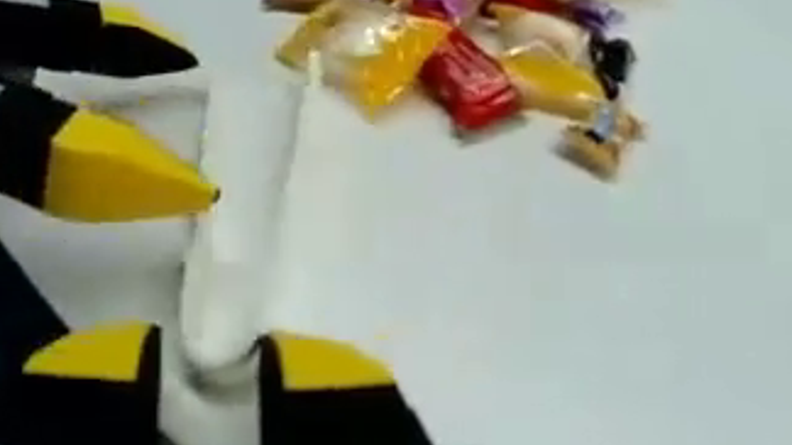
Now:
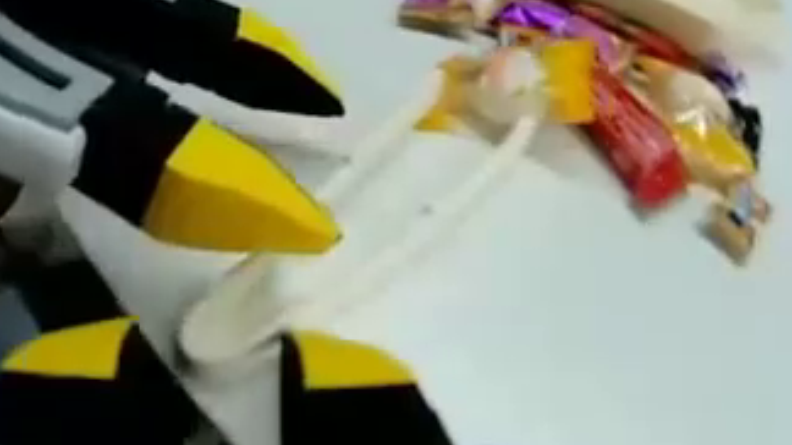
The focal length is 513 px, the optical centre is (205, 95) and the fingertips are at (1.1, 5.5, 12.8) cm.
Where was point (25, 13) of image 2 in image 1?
out of view
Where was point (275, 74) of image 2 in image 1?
[139, 47]
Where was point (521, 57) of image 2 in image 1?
[365, 19]
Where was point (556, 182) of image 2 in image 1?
[416, 125]
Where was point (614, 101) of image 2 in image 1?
[457, 45]
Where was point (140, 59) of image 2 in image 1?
[27, 61]
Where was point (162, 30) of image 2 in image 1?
[42, 32]
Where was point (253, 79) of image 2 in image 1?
[121, 55]
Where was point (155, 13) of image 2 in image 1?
[34, 19]
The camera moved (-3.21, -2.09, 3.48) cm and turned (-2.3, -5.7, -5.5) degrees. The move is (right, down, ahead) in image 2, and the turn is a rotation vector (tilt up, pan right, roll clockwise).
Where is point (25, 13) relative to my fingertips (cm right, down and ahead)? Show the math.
Match in image 1: out of view, so can't triangulate
Depth by eye ≈ 16.5 cm
Right of the camera ≈ -6.1 cm
Down from the camera ≈ -2.8 cm
Offset = (right, down, depth) - fingertips = (-6.1, -2.8, 16.5) - (1.1, 5.5, 12.8) = (-7.2, -8.3, 3.7) cm
Would the fingertips close on that exact spot? no
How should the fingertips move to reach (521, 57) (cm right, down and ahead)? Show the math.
Match in image 1: (365, 19)
Lens distortion: too large to triangulate
Depth by eye ≈ 18.0 cm
Right of the camera ≈ 12.9 cm
Down from the camera ≈ -1.5 cm
Offset = (right, down, depth) - fingertips = (12.9, -1.5, 18.0) - (1.1, 5.5, 12.8) = (11.8, -7.0, 5.2) cm
Would the fingertips close on that exact spot? no
